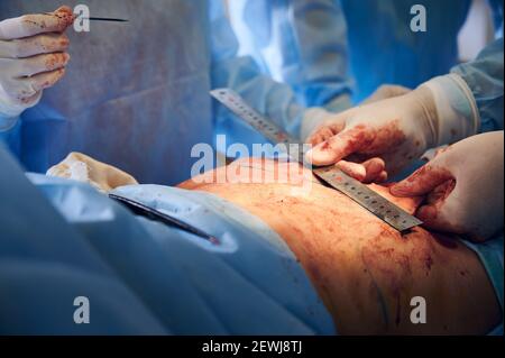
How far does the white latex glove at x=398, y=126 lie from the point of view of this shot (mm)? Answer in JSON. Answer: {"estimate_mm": 827}
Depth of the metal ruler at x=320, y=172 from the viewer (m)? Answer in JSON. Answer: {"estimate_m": 0.783}
